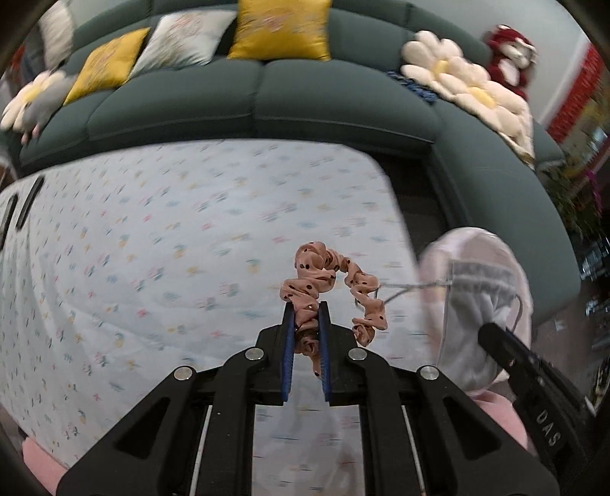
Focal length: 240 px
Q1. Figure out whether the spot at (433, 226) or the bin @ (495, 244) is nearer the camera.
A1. bin @ (495, 244)

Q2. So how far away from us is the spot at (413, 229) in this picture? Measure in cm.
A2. 93.1

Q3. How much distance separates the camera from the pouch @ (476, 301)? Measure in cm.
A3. 13.5

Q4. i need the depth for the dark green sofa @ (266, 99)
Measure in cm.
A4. 63.8

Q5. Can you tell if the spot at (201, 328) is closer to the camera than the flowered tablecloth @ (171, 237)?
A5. yes

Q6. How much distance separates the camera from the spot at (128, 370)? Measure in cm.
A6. 18.2

